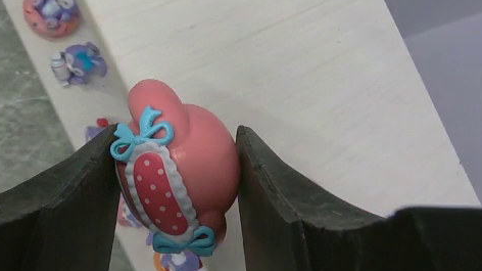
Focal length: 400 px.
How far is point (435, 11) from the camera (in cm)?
65.6
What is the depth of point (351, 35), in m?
0.267
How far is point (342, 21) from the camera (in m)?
0.266
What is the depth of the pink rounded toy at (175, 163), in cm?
12.6
